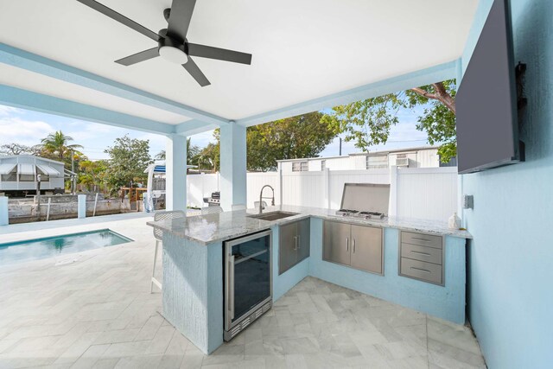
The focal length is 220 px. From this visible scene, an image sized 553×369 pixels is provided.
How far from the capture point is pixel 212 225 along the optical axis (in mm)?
2320

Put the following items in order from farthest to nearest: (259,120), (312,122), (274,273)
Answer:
(312,122) > (259,120) > (274,273)

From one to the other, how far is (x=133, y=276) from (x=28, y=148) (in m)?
19.6

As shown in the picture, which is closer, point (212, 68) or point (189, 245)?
point (189, 245)

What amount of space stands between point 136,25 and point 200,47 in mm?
504

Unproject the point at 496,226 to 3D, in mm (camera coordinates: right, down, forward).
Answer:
(1496, 288, 1507)

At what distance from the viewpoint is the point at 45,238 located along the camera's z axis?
506 centimetres

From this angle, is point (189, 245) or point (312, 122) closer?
point (189, 245)

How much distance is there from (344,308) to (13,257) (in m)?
5.75

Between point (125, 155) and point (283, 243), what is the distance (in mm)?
13225

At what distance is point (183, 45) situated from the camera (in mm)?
2043

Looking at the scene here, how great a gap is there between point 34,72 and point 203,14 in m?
2.66

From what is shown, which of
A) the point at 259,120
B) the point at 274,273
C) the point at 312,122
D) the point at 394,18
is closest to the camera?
the point at 394,18

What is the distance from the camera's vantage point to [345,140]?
595 centimetres

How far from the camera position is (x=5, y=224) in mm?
6172

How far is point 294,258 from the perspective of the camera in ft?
9.59

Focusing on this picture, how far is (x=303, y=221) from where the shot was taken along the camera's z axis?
3102mm

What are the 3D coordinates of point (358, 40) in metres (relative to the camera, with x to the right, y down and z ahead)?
(0.86, -1.52, 2.34)

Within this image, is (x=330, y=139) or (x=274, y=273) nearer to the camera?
(x=274, y=273)

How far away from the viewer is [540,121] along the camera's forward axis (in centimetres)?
93

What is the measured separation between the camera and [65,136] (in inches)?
617

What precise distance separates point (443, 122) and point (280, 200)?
3718 mm

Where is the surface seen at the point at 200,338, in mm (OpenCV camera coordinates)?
(-647, 1301, 1873)
